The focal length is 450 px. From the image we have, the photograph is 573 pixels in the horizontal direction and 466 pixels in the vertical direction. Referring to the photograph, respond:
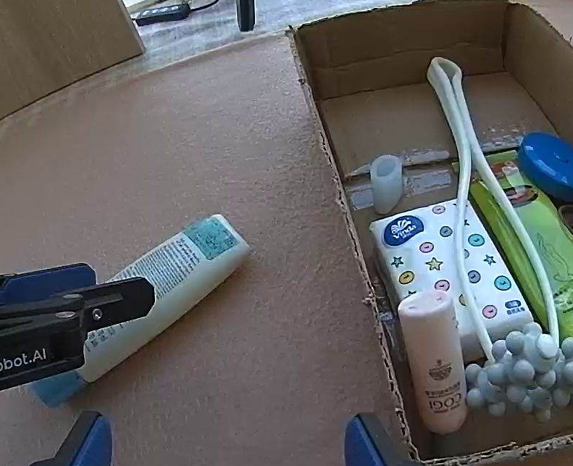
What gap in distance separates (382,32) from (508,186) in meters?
0.128

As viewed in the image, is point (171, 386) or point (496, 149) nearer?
point (171, 386)

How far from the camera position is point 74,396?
22.3 centimetres

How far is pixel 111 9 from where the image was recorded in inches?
15.24

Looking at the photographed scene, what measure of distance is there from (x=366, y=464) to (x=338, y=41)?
10.12 inches

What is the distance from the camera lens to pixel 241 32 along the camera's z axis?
0.403 meters

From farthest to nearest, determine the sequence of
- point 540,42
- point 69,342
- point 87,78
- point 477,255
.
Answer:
point 87,78, point 540,42, point 477,255, point 69,342

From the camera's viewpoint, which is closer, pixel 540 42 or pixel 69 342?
pixel 69 342

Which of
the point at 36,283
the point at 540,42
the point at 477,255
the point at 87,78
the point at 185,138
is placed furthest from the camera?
the point at 87,78

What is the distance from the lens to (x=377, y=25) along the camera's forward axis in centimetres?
26.9

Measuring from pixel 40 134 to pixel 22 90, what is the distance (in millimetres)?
90

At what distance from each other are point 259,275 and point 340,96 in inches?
5.73

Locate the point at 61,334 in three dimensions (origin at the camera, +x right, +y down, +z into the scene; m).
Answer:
(-0.072, 0.031, 0.128)

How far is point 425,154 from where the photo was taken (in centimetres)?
26.0

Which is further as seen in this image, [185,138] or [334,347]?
[185,138]

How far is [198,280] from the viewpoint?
0.227 metres

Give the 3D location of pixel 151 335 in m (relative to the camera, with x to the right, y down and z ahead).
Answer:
(-0.071, 0.053, 0.222)

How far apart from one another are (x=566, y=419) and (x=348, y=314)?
4.81 inches

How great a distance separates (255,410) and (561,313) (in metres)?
0.151

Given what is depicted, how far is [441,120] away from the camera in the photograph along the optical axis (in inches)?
10.83

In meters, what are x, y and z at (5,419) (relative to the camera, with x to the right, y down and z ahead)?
(-0.175, 0.113, 0.222)

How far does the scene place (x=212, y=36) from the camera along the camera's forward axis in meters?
0.413

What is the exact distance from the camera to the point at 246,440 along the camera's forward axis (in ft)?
0.633
